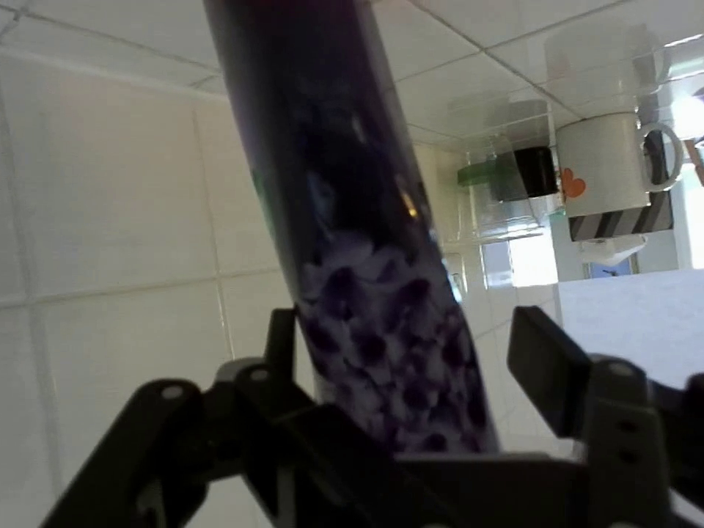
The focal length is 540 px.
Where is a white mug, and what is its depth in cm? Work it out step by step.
Location: (604, 162)
Edge pixels: (561, 170), (683, 151)
Span in pixels = √((683 − 561)² + (170 − 151)²) = 123 px
Real span ≈ 13.0 cm
Distance = focal length × real span / span in pixels = 540 × 13.0 / 123 = 57.1 cm
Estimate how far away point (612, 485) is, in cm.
7.9
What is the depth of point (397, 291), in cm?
14.2
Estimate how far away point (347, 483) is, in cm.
8.1
